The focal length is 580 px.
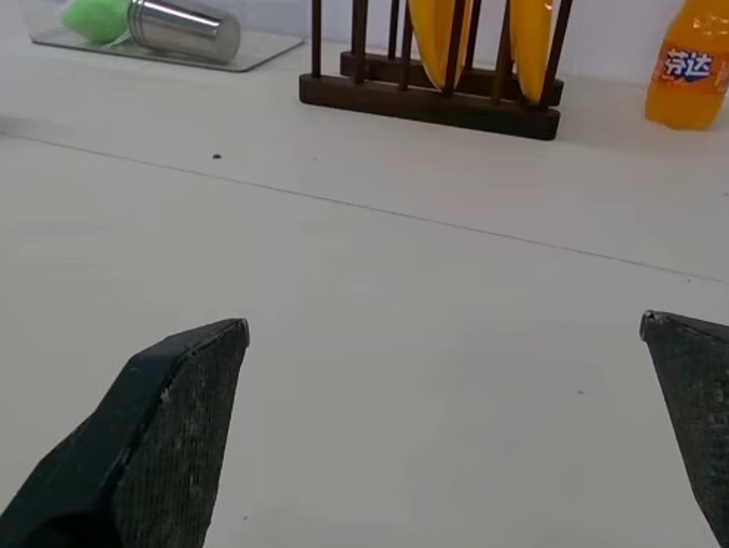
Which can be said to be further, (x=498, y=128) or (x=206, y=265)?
(x=498, y=128)

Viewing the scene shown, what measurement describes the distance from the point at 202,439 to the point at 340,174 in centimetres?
29.0

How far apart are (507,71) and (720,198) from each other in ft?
0.567

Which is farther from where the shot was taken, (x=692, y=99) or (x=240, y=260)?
(x=692, y=99)

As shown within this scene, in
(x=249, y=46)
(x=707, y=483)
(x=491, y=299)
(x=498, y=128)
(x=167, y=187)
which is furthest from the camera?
(x=249, y=46)

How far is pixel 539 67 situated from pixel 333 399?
1.004 feet

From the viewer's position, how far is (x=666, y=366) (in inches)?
3.73

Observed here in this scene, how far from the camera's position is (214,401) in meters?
0.088

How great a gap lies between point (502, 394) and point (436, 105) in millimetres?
298

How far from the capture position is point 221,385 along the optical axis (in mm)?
92

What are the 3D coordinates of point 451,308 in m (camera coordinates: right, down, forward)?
(0.037, 0.015, 0.247)

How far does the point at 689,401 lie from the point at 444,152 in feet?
1.096

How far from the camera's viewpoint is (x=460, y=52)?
41.5 cm

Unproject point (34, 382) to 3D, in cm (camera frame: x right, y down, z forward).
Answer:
(-11.3, 3.7, 20.1)

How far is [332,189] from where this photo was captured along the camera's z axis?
34.1 cm

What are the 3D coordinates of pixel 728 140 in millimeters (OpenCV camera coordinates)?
(295, -108, 460)

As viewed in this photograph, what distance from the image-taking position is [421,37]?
41.2cm

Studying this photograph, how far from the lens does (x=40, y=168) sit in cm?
34.9

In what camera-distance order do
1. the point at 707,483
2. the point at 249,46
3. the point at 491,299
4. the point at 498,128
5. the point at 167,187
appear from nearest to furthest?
the point at 707,483
the point at 491,299
the point at 167,187
the point at 498,128
the point at 249,46

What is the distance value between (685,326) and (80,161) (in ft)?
1.177

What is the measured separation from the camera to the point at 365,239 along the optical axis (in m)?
0.294

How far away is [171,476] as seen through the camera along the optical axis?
7.1cm

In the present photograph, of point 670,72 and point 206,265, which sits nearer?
point 206,265
